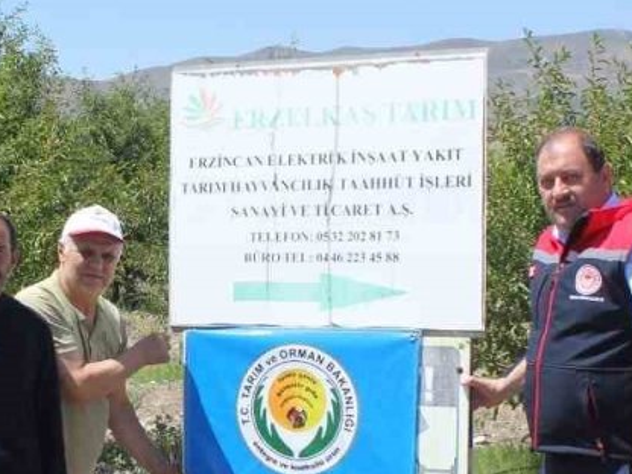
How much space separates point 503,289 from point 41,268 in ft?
12.4

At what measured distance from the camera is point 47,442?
15.7 feet

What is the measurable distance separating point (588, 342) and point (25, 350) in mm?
1809

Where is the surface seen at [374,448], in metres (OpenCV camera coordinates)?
(0.22, 0.80, 5.59)

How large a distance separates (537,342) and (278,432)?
1201 mm

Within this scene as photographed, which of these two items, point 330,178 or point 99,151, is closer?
point 330,178

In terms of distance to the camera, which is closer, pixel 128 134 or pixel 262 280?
pixel 262 280

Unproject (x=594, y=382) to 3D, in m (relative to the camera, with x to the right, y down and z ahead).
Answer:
(0.88, 0.47, 4.84)

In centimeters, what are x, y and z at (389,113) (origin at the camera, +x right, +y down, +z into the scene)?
(26, -45, 557)

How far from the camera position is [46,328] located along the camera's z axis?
189 inches

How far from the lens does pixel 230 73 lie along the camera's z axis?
5.84 m

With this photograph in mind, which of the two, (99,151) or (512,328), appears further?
(99,151)

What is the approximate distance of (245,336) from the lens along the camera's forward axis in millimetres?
5777

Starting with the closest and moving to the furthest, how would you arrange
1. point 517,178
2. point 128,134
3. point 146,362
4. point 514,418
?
point 146,362, point 517,178, point 514,418, point 128,134

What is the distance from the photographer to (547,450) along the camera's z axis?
495 cm

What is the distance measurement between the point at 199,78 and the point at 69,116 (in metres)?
24.2

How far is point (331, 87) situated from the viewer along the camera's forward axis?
5.66 metres

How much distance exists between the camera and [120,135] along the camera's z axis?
3360cm

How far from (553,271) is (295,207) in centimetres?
116

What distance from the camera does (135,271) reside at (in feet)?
96.4

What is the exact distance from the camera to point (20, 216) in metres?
12.2

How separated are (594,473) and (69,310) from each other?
184 centimetres

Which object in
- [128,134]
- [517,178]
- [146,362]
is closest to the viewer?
[146,362]
